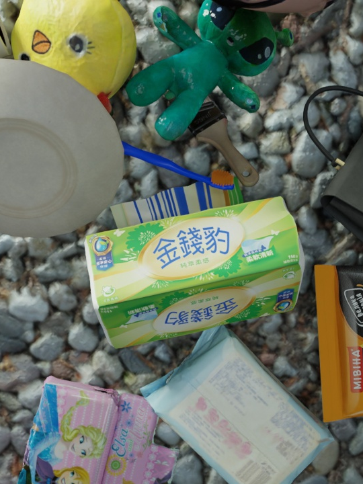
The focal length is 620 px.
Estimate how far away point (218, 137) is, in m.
0.604
